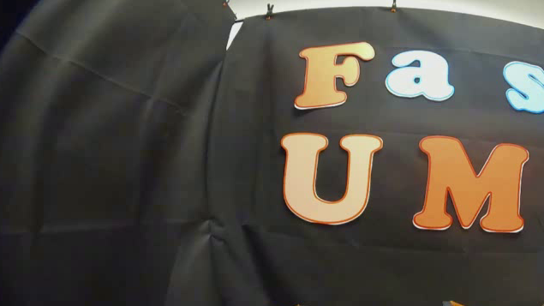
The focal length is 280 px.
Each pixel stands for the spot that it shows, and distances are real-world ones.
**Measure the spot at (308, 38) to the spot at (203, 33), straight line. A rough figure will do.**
Around 41cm.

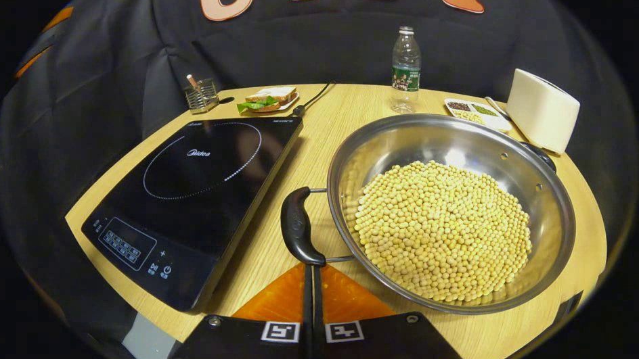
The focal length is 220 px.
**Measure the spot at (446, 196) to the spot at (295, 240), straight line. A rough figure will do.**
Around 19cm.

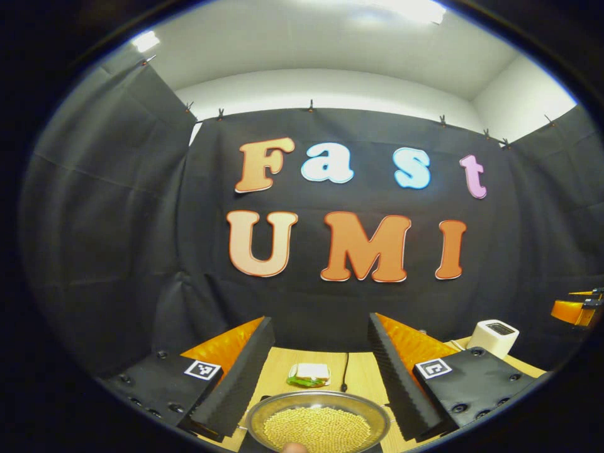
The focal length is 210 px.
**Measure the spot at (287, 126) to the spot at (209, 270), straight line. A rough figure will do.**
Around 88cm.

